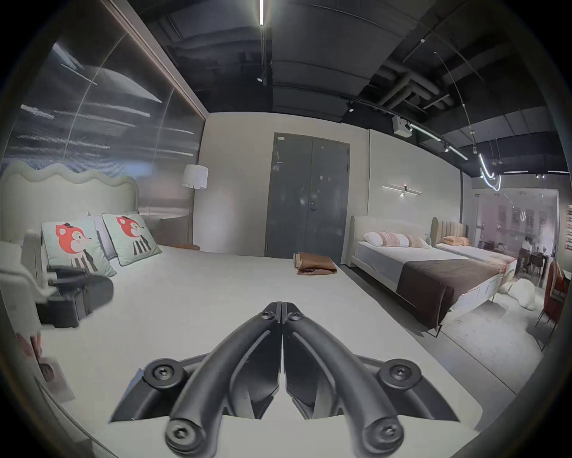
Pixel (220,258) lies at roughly 123 cm from the camera.
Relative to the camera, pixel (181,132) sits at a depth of 202 cm.
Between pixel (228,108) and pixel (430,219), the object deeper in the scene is pixel (430,219).
